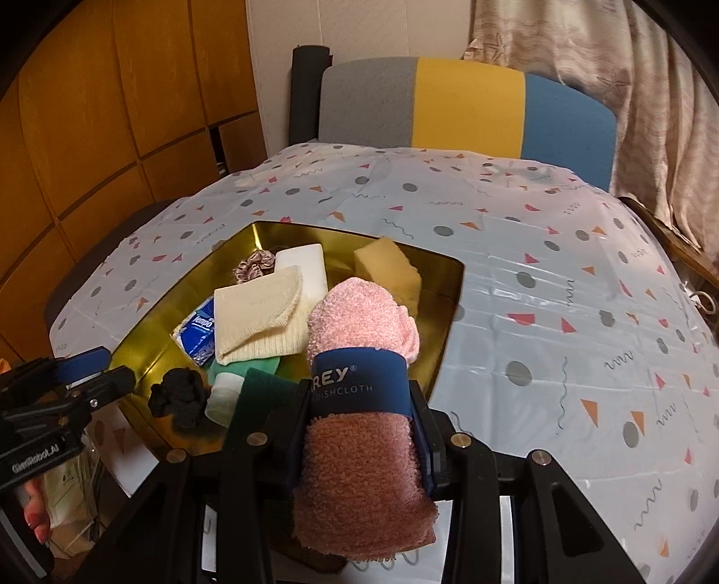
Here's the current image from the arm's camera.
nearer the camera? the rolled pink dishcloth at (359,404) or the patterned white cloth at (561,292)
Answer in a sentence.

The rolled pink dishcloth is the nearer one.

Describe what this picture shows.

A black gripper holds a rolled pink cloth with a blue band over a gold tray of assorted items, which sits on a white covering printed with colorful shapes.

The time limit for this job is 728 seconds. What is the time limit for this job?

728 seconds

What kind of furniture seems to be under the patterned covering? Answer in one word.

Bed

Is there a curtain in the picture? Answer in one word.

Yes

